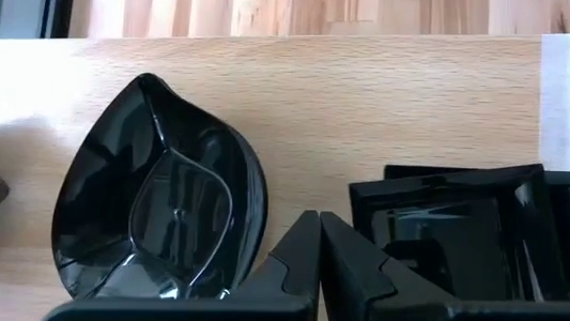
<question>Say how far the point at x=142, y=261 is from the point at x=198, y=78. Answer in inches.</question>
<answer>Somewhere around 3.4 inches.</answer>
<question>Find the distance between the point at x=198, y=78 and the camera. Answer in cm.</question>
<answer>16.4 centimetres or so.</answer>
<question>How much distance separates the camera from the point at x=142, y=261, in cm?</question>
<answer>I'd estimate 14.8 centimetres.</answer>
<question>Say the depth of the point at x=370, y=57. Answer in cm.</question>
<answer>About 14.7 centimetres from the camera.</answer>
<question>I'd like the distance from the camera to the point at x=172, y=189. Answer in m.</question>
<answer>It's roughly 0.153 metres from the lens.</answer>
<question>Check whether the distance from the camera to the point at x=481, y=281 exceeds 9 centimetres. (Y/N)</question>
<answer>Y</answer>
